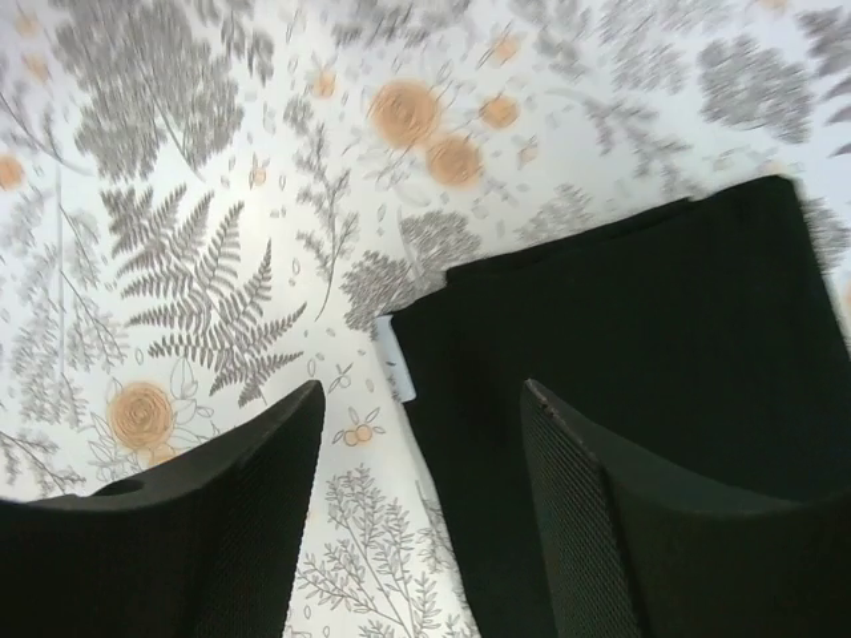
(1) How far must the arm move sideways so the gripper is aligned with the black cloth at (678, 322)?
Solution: Right 0.139m
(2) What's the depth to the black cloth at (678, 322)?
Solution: 0.285m
